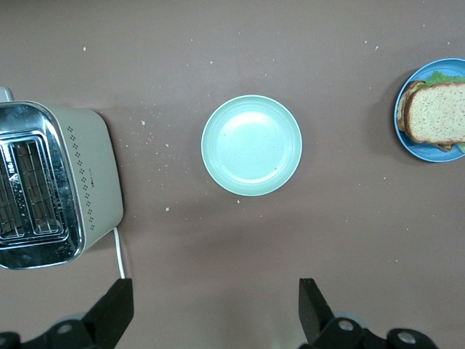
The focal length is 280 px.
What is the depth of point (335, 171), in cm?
58.6
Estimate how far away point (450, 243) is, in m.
0.61
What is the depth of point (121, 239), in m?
0.61
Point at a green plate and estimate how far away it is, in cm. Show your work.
Location: (251, 145)
Edges: (201, 145), (301, 145)
Span in pixels = 301 - 201 = 100 px
Physical span ≈ 19.8 cm
Depth = focal length × physical span / span in pixels = 280 × 19.8 / 100 = 55.4 cm
